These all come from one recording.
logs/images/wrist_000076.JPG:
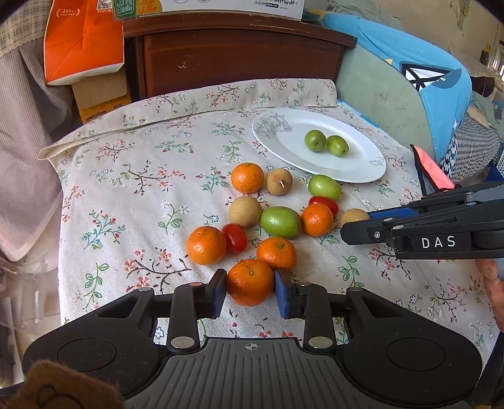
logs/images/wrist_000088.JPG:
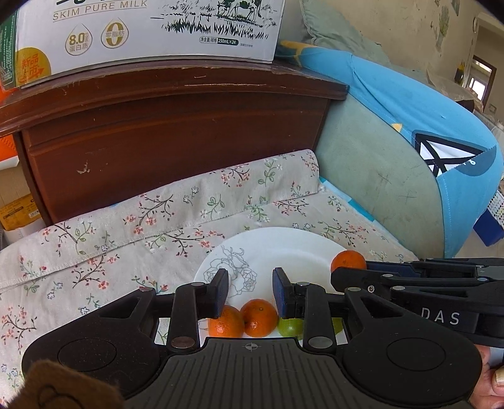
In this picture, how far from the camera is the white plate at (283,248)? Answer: Estimated at 10.5in.
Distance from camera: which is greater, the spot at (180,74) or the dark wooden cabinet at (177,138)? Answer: The dark wooden cabinet at (177,138) is further.
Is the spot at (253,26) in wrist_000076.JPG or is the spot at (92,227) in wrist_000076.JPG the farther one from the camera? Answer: It's the spot at (253,26) in wrist_000076.JPG.
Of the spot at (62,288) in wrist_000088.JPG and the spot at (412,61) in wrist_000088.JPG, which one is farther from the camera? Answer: The spot at (412,61) in wrist_000088.JPG, it's more distant.
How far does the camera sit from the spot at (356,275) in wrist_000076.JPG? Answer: 7.5in, roughly.
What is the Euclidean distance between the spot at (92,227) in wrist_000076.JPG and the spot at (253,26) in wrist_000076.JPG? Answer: That's roughly 15.4in.
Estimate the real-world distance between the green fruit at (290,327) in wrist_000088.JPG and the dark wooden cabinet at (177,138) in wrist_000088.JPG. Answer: approx 8.9in
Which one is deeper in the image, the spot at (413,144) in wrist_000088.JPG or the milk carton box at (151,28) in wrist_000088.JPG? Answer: That's the spot at (413,144) in wrist_000088.JPG.
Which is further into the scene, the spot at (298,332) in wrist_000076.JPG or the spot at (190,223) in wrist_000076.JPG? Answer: The farther one is the spot at (190,223) in wrist_000076.JPG.
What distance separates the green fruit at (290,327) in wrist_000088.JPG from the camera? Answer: Its depth is about 6.8in.
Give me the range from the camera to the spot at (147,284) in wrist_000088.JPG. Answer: 8.0in, roughly.
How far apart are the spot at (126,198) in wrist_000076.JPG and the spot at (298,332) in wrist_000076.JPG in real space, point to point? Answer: I'd say 8.1in.
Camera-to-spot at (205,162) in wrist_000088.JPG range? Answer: I'd say 11.5in.
